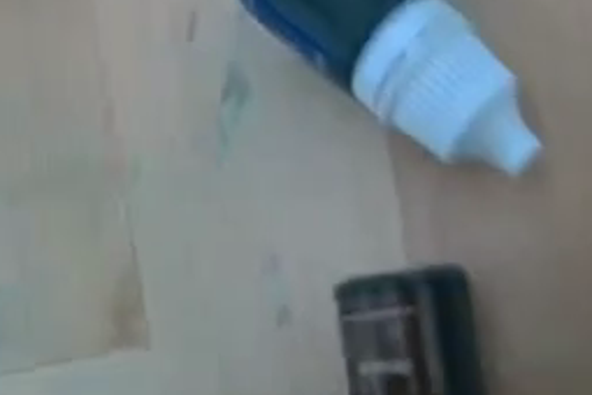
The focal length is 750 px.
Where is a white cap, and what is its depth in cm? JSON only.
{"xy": [432, 82], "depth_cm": 9.2}
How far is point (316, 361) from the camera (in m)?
0.11
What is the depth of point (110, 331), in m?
0.12
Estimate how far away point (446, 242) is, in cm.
10.4
